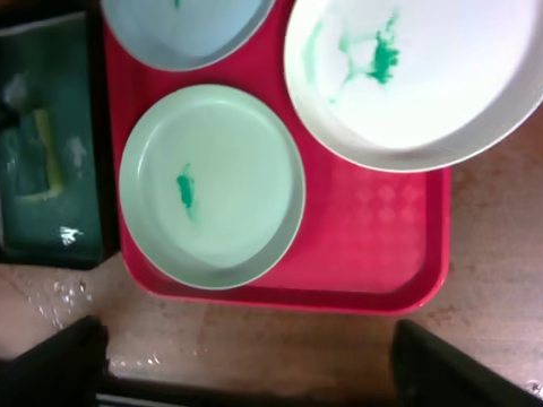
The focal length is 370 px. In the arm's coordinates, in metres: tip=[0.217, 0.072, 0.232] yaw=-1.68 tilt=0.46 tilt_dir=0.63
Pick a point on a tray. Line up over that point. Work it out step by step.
Tray: pixel (363, 266)
Spot straight below the gripper: (334, 219)
Offset right in the image ≈ 0.027 m
Offset up in the image ≈ -0.040 m
Image right, in the arm's axes = (cos(yaw), sin(yaw)) = (cos(-1.68), sin(-1.68)) = (-0.109, -0.994)
Image up, in the arm's axes = (-sin(yaw), cos(yaw)) = (0.994, -0.109)
Move = offset right × image right + offset up × image up = 0.027 × (-0.109, -0.994) + (-0.040) × (0.994, -0.109) = (-0.043, -0.022) m
Target = tip + move = (0.217, 0.072) + (-0.043, -0.022) = (0.174, 0.050) m
Distance to move = √((-0.043)² + (-0.022)²) = 0.048 m
Lined up before the move (within 0.02 m)? 0.048 ≥ 0.02, so no
